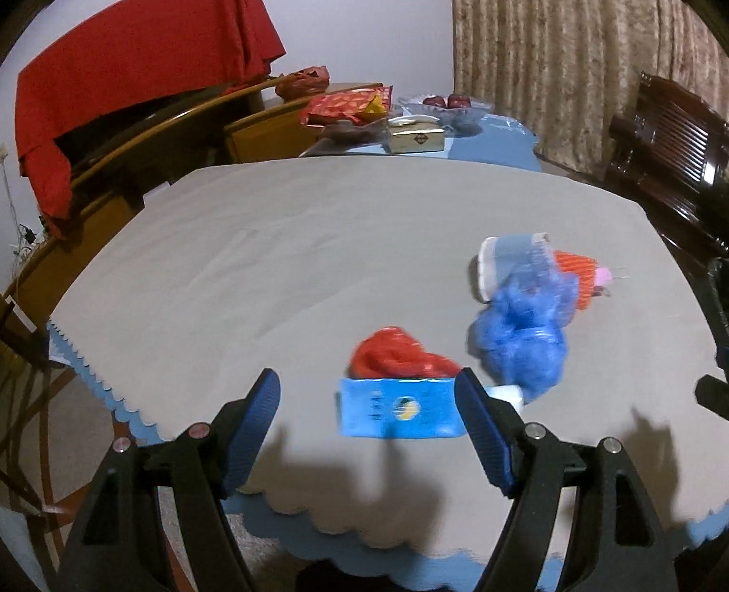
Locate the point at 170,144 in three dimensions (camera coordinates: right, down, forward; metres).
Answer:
(-0.832, -0.652, 0.926)

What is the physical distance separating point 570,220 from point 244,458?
0.50m

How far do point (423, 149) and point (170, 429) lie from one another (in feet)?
2.15

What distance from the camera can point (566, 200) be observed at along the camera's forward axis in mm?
410

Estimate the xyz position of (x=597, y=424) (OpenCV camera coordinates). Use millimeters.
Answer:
(201, 110, 175)

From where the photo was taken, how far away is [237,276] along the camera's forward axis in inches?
14.27

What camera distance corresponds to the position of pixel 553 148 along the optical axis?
1.70 m

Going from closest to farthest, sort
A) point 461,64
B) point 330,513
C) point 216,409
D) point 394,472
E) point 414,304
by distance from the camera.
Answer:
point 330,513 < point 394,472 < point 216,409 < point 414,304 < point 461,64

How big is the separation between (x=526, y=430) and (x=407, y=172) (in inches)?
20.43

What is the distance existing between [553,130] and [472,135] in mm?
1693

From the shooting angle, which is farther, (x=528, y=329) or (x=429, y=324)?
(x=429, y=324)

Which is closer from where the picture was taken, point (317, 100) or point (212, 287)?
point (212, 287)

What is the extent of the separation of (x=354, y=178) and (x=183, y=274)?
34.4 centimetres

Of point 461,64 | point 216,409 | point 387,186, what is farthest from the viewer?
point 461,64

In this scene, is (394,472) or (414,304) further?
(414,304)

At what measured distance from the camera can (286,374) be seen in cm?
25.5

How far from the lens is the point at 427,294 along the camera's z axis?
302 millimetres

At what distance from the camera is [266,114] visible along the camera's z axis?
1.01 metres

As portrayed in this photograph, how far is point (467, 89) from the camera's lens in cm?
195.2

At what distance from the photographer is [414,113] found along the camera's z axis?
641 millimetres

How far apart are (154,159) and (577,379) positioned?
1.46 m

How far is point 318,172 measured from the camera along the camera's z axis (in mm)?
564

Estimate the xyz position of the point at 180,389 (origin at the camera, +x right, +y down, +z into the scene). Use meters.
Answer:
(-0.194, 0.098, 0.252)
